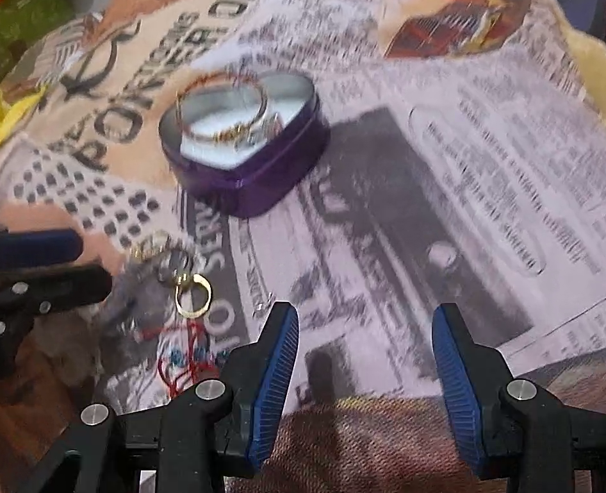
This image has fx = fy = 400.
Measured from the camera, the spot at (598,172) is 18.8 cm away.
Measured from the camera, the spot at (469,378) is 8.0 cm away.
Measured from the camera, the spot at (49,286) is 14.1 cm away.
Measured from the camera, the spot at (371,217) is 19.1 cm away.
